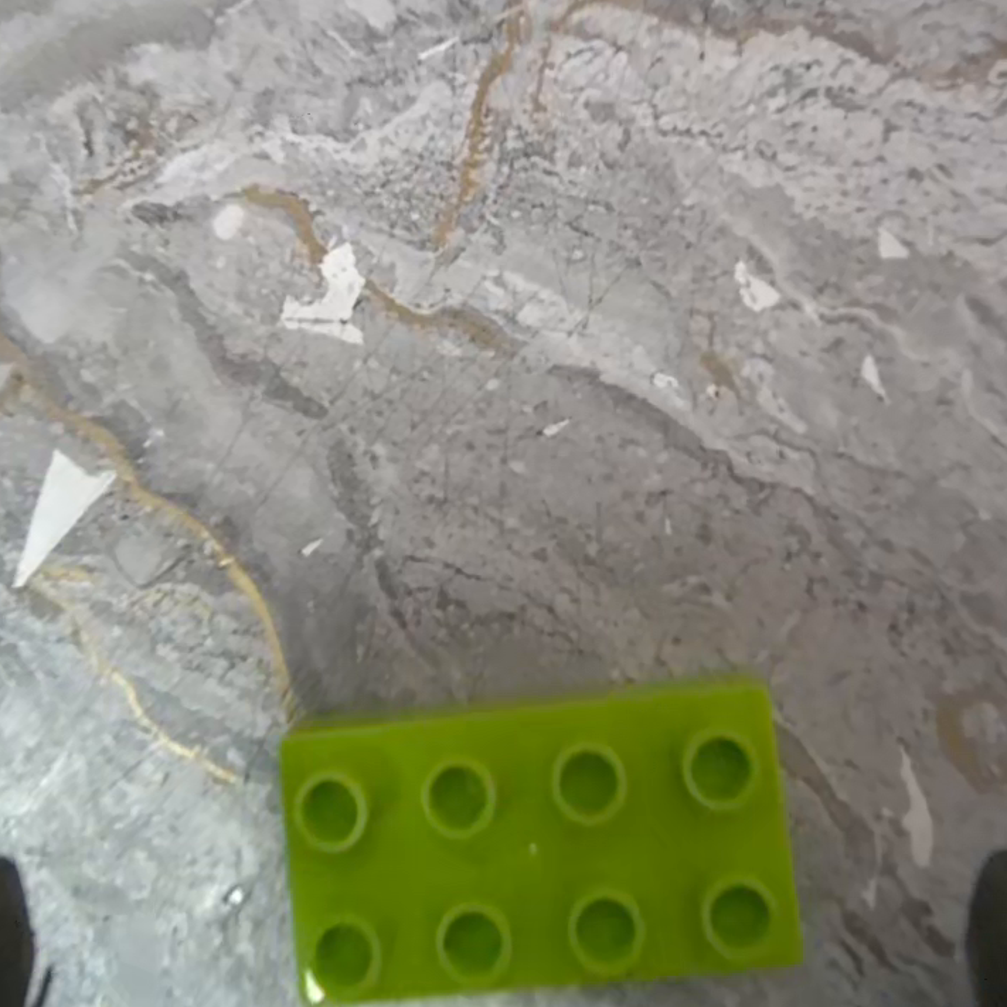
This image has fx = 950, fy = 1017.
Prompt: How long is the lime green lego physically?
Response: Physically, the lime green lego is about 0.06 meters in length.

